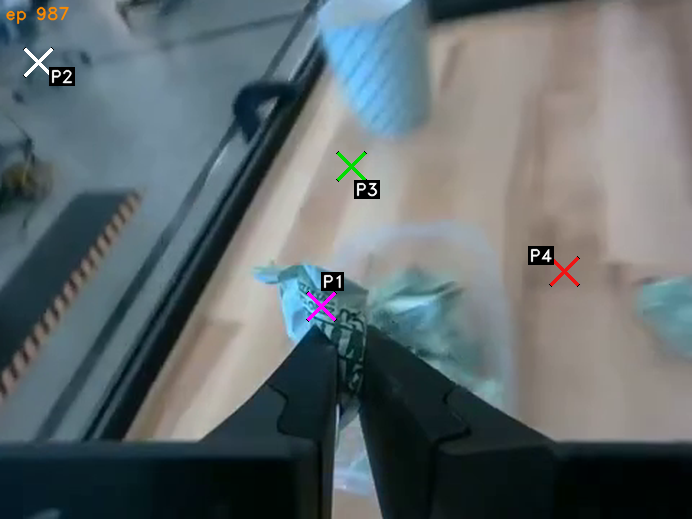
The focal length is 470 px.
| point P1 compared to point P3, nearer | point P1 |
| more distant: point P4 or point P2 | point P2 |
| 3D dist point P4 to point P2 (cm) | 433 |
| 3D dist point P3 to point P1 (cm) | 31 |
